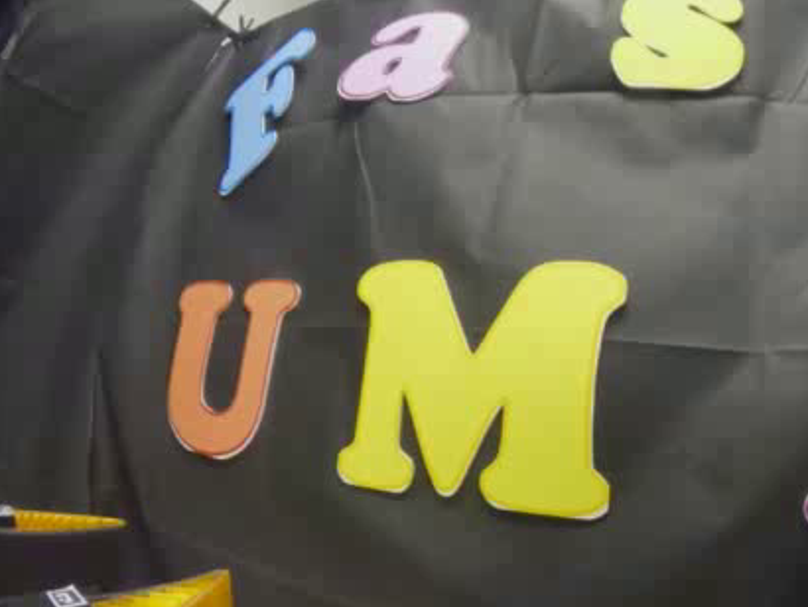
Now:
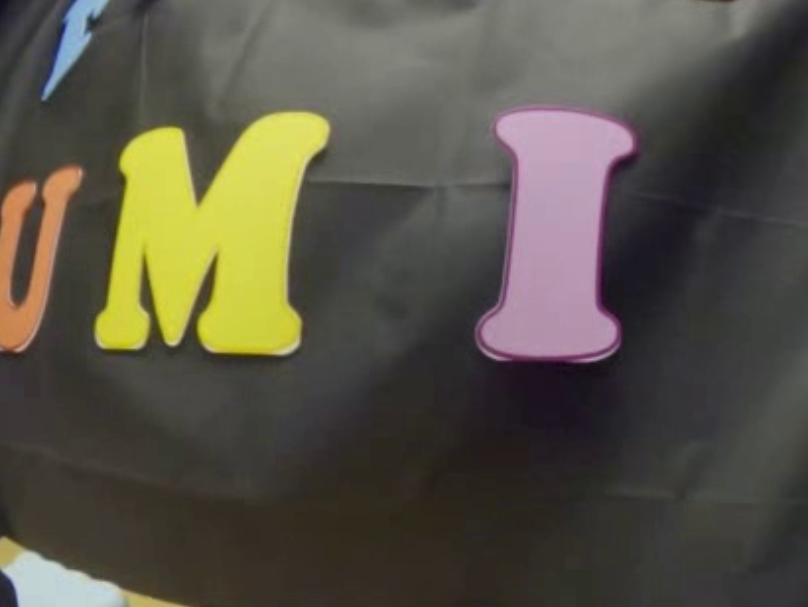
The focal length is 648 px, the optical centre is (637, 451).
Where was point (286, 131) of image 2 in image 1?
[576, 283]
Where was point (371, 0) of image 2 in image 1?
[636, 138]
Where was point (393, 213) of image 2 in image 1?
[706, 379]
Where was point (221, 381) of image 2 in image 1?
[505, 535]
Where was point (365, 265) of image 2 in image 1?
[680, 432]
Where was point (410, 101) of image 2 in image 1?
[706, 254]
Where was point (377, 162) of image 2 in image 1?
[683, 322]
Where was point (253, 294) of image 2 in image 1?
[550, 455]
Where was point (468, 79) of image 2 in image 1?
[765, 233]
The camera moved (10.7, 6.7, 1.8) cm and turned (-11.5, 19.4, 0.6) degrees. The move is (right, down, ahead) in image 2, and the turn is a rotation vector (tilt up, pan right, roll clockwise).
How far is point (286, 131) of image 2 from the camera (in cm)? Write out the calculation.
In image 1: (576, 283)
Lens distortion: too large to triangulate
Estimated depth: about 60.8 cm
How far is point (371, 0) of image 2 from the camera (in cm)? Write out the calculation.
In image 1: (636, 138)
Lens distortion: too large to triangulate
Estimated depth: about 59.9 cm
